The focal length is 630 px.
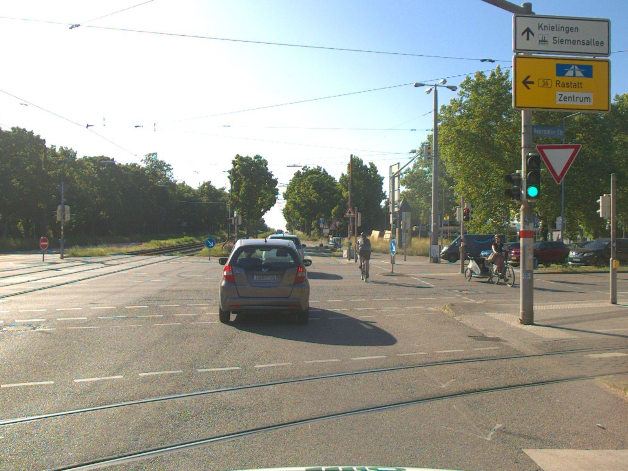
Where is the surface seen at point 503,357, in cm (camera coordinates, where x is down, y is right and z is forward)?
(162, 265, 883)

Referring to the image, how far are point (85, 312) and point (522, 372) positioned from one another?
9373mm

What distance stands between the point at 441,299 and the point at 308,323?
7033 millimetres

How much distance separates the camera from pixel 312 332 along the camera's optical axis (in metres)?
11.0

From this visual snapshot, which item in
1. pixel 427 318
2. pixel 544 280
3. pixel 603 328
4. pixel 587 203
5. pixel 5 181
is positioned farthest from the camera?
pixel 5 181

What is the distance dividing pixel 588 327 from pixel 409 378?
6095mm

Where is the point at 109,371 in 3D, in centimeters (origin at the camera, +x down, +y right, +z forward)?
(156, -246, 765)

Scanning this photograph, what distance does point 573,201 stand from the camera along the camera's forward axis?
57.6 meters

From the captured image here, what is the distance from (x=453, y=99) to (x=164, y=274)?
42.7 m

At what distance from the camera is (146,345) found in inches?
370

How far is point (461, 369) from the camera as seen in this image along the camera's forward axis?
7941 mm

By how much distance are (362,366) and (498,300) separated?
1005 centimetres

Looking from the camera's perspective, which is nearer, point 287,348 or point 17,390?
point 17,390

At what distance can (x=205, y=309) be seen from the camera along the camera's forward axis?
14178 mm

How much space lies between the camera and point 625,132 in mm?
60423

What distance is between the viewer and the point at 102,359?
8.45 meters

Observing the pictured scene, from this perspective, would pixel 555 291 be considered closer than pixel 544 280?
Yes

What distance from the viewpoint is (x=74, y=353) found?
8909 mm

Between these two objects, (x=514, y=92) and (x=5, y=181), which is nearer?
(x=514, y=92)

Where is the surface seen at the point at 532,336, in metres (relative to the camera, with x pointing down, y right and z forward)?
(1.66, 3.74, 10.80)

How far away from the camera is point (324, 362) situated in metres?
8.34

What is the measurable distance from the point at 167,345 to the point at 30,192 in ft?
209

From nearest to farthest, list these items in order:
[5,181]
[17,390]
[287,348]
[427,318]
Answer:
[17,390], [287,348], [427,318], [5,181]
